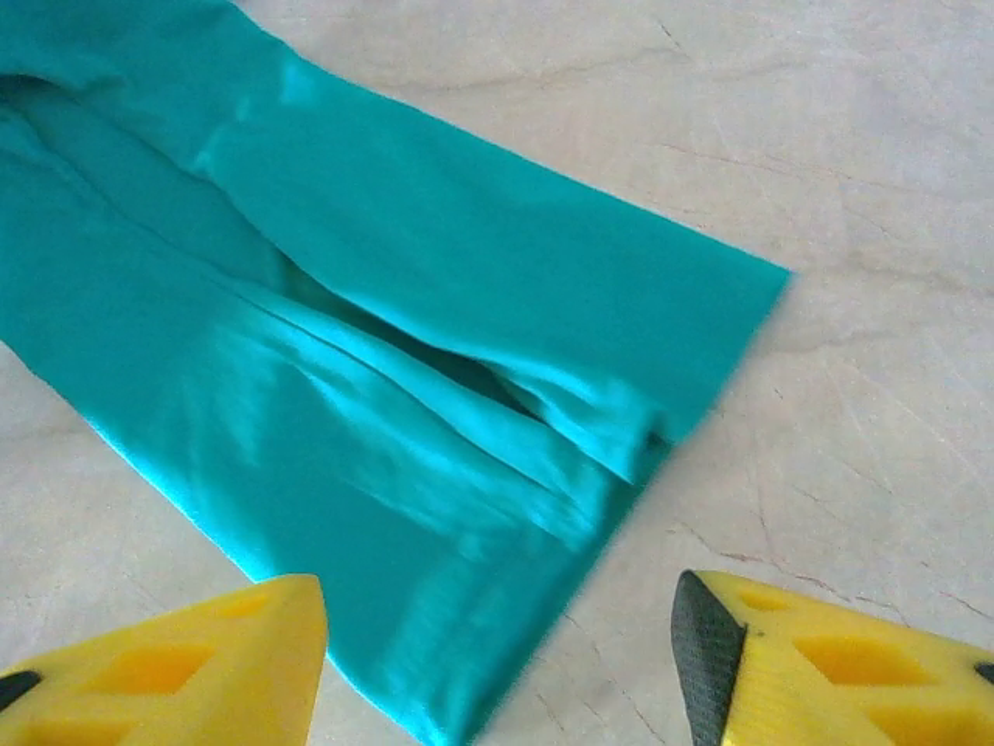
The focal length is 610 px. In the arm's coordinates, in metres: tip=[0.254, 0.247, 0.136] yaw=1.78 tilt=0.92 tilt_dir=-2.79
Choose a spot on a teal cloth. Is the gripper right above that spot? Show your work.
Teal cloth: at (406, 361)
Where the gripper would land: (566, 639)
Error right in the picture ≈ -0.056 m
Error up in the picture ≈ 0.100 m
Picture right, in the arm's axes = (cos(yaw), sin(yaw)) = (cos(1.78), sin(1.78)) = (-0.208, 0.978)
Picture up, in the arm's axes = (-sin(yaw), cos(yaw)) = (-0.978, -0.208)
Move = error right × picture right + error up × picture up = -0.056 × (-0.208, 0.978) + 0.100 × (-0.978, -0.208) = (-0.086, -0.076) m
Goal = tip + move = (0.254, 0.247) + (-0.086, -0.076) = (0.168, 0.171) m
Distance to move = √((-0.086)² + (-0.076)²) = 0.115 m
Lined up (within 0.02 m)? 0.115 ≥ 0.02, so no
